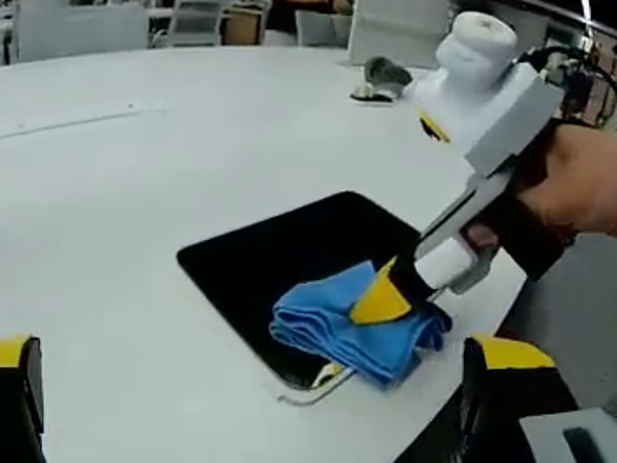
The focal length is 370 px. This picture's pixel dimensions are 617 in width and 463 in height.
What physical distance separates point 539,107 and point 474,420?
0.158 meters

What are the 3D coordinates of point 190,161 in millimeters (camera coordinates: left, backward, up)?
(150, -451, 90)

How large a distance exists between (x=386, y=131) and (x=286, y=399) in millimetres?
581

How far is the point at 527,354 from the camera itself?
9.4cm

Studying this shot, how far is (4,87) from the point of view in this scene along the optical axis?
632 mm

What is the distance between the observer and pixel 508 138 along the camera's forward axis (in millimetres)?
168

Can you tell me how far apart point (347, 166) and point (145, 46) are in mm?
1054

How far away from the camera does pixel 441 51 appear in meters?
0.172

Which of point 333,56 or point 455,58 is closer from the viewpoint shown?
point 455,58

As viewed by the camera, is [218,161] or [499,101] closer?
[499,101]

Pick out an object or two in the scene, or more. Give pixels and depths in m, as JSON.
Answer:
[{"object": "round white table", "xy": [25, 234], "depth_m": 0.277}]

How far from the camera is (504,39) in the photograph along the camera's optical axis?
0.156m

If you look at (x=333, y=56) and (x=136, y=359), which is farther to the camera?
(x=333, y=56)

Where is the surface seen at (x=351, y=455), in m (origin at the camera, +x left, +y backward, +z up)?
(-0.030, -0.191, -0.133)

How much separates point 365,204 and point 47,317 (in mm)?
341

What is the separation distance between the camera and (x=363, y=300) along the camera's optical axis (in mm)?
244

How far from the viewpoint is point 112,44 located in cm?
103.6

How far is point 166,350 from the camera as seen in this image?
0.226 m
